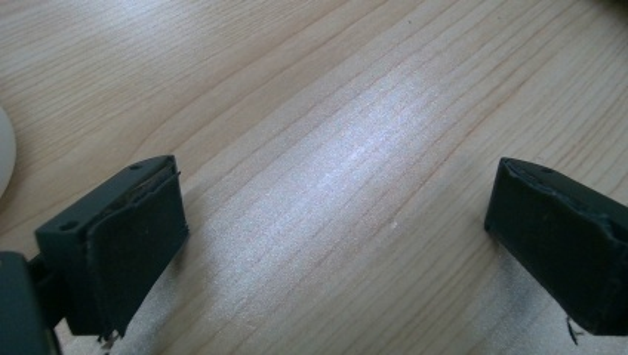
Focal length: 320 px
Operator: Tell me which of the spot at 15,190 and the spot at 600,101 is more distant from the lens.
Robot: The spot at 600,101 sits farther back.
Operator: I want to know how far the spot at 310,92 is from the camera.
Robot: Roughly 12.2 centimetres from the viewpoint.
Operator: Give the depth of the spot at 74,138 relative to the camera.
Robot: The depth is 11.0 centimetres.
